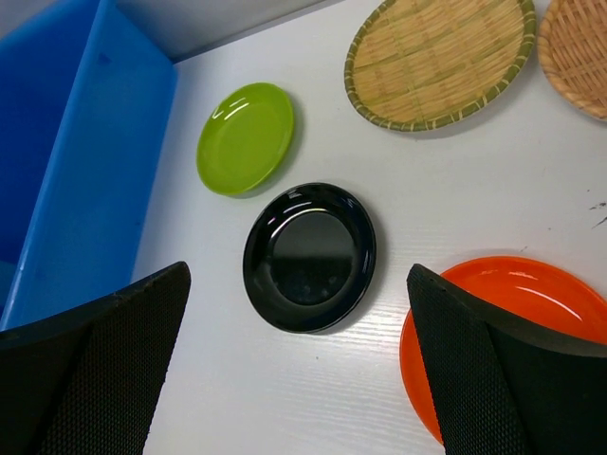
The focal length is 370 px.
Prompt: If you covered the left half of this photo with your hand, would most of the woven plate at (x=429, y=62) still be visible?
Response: yes

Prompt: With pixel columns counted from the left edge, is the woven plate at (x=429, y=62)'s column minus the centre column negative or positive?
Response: positive

